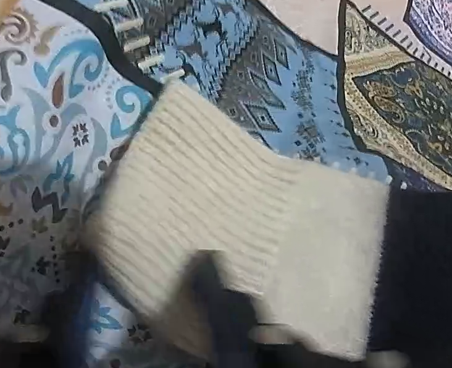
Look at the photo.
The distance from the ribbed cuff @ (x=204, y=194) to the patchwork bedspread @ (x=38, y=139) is 52 millimetres.
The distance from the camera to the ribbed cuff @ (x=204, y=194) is 115 millimetres.
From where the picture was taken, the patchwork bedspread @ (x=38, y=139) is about 98 millimetres away.
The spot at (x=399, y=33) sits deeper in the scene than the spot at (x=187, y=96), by 189 millimetres.
